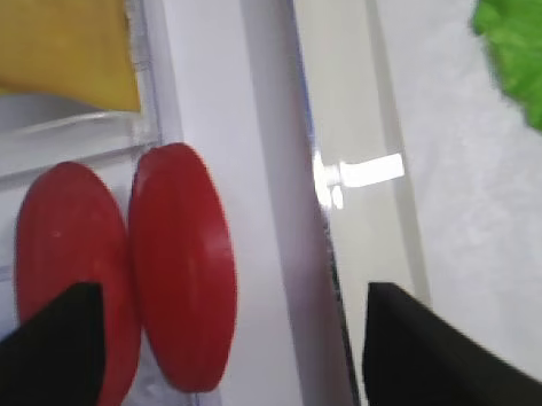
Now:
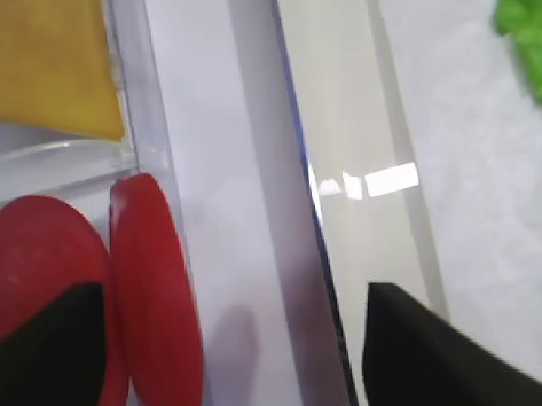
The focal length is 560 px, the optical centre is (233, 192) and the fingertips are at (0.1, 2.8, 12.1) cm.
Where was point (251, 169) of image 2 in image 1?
[257, 154]
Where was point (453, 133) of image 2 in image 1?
[434, 120]
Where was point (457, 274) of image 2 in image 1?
[433, 241]
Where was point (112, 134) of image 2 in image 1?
[131, 110]
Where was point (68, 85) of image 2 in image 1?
[93, 62]
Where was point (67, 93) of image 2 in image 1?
[92, 69]
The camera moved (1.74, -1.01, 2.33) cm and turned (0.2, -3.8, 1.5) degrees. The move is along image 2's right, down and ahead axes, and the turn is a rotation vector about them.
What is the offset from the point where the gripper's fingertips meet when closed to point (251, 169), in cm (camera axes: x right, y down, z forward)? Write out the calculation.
In image 1: (257, 154)
Lens distortion: small
Without the rotation = (257, 154) rotated by (-0.2, 3.8, -1.5) degrees = (293, 155)
Parallax in x = 293 - 251 = 42 px
Pixels from centre = 293 - 233 = 60 px
Depth = (focal length × move right - pixels from centre × move ahead) / parallax = (560 × 1.74 - 60 × 2.33) / 42 = (974.4 - 139.8) / 42 = 834.6 / 42 = 19.9 cm
Right of the camera = (x - centre x) × depth / focal length = (251 - 233) × 19.9 / 560 = 0.6 cm
Down from the camera = (y - centre y) × depth / focal length = (169 - 192) × 19.9 / 560 = -0.8 cm
From the fingertips = (right, down, depth) - fingertips = (0.6, -0.8, 19.9) - (0.1, 2.8, 12.1) = (0.5, -3.6, 7.8) cm
Between the fingers? no
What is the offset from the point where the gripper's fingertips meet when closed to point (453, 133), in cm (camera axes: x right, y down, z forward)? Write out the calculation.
In image 1: (434, 120)
Lens distortion: small
Without the rotation = (434, 120) rotated by (-0.2, 3.8, -1.5) degrees = (475, 114)
Parallax in x = 475 - 453 = 22 px
Pixels from centre = 475 - 233 = 242 px
Depth = (focal length × move right - pixels from centre × move ahead) / parallax = (560 × 1.74 - 242 × 2.33) / 22 = (974.4 - 563.86) / 22 = 410.54 / 22 = 18.7 cm
Right of the camera = (x - centre x) × depth / focal length = (453 - 233) × 18.7 / 560 = 7.3 cm
Down from the camera = (y - centre y) × depth / focal length = (133 - 192) × 18.7 / 560 = -2.0 cm
From the fingertips = (right, down, depth) - fingertips = (7.3, -2.0, 18.7) - (0.1, 2.8, 12.1) = (7.2, -4.8, 6.6) cm
Between the fingers? no
